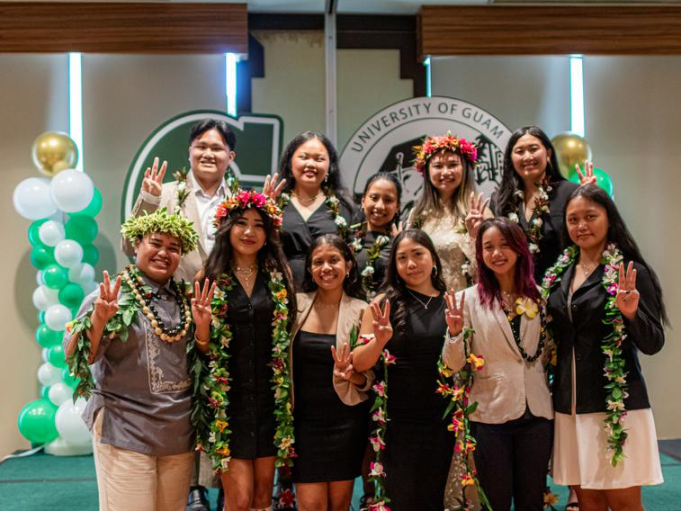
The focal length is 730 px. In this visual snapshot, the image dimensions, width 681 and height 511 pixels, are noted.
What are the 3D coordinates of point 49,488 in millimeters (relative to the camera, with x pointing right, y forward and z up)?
(-1714, 4312, -1368)

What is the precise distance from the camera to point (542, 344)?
3.14m

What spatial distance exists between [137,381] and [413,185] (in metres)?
2.99

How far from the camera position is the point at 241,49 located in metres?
5.30

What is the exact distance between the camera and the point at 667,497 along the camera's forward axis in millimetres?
3988

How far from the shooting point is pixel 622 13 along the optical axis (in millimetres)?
5502

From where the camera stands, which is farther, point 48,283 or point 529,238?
point 48,283

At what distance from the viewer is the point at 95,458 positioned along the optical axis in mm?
2957

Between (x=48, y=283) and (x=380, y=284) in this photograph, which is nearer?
(x=380, y=284)

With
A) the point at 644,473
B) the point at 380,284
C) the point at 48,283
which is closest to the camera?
the point at 644,473

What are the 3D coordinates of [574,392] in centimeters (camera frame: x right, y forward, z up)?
(99, 307, -58)

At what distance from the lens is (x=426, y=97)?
5424 millimetres

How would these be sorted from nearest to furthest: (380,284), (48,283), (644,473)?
(644,473), (380,284), (48,283)

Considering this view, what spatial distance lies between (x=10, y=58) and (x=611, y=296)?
472cm

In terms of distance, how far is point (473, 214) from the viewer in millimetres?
3516

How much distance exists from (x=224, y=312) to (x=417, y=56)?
3.16 metres

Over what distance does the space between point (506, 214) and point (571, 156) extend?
70.4 inches

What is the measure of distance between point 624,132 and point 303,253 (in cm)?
343

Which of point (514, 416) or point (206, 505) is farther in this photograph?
point (206, 505)

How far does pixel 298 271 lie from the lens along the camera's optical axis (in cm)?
353

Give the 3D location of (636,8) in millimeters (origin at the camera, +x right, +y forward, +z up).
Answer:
(2256, 5516, 1882)

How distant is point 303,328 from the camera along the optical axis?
3280 mm

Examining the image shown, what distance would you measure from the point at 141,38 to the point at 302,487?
11.7 feet
